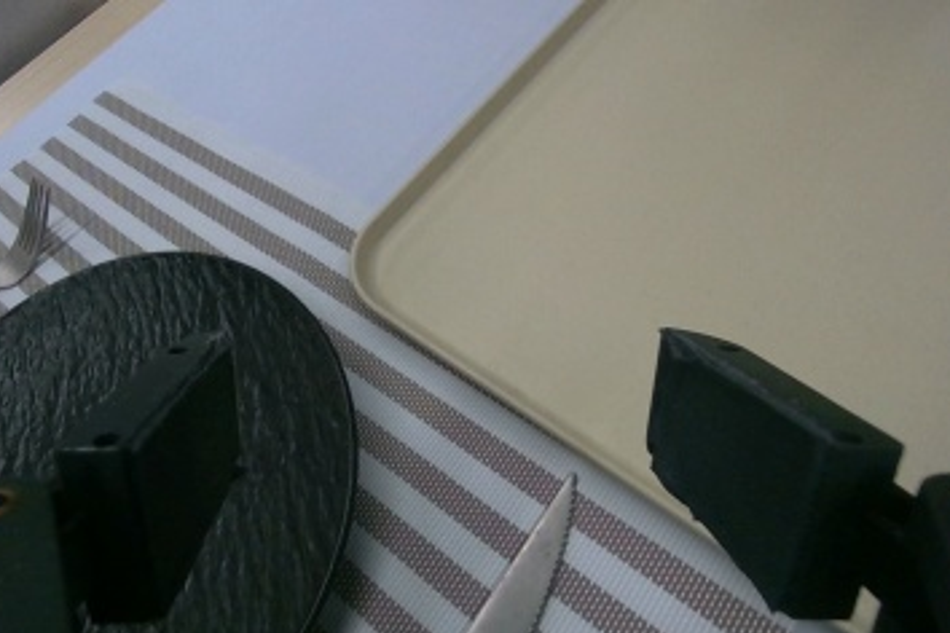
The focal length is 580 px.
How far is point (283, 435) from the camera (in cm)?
22.1
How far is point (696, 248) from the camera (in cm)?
23.8
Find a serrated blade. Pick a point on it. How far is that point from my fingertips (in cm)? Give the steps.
Where the fingertips would meet: pixel (449, 361), depth ~ 11.4 cm
Serrated blade: pixel (508, 615), depth ~ 18.8 cm
Ahead = object depth - fingertip depth = 18.8 - 11.4 = 7.4 cm
Right of the fingertips ~ 2.5 cm
Down from the fingertips ~ 8.7 cm
Straight-line distance = sqrt(ahead**2 + right**2 + down**2) = sqrt(7.4**2 + 2.5**2 + 8.7**2) = 11.7 cm
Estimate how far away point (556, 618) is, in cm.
18.7
